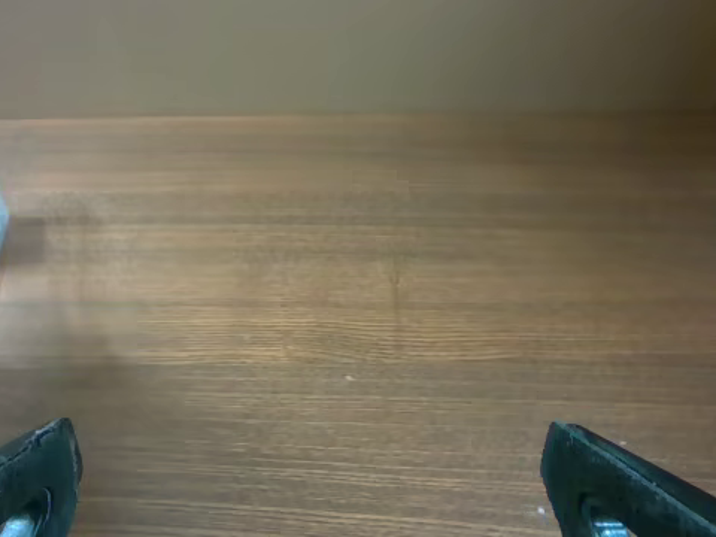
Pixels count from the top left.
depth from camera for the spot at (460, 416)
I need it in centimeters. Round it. 28cm
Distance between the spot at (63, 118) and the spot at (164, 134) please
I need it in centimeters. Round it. 15cm
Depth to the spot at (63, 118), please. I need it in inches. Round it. 22in
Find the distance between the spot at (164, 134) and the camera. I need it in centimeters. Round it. 54cm
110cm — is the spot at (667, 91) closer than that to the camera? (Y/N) Y
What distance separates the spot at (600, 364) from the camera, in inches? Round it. 12in
